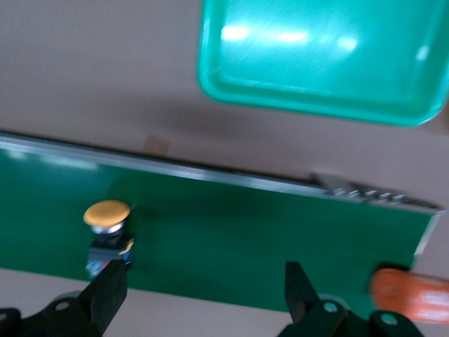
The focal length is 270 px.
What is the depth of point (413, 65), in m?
0.285
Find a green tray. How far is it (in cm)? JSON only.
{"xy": [363, 60], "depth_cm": 28.6}
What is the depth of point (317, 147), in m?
0.317
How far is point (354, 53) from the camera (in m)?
0.284
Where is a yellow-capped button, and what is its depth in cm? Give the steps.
Pixel: (106, 213)
Opposite edges: (84, 214), (128, 214)
Size in the image = 128 - 84 = 44 px
Actual size: about 4.0 cm
Distance from the camera = focal length * actual size / size in the image = 270 * 4.0 / 44 = 24.5 cm
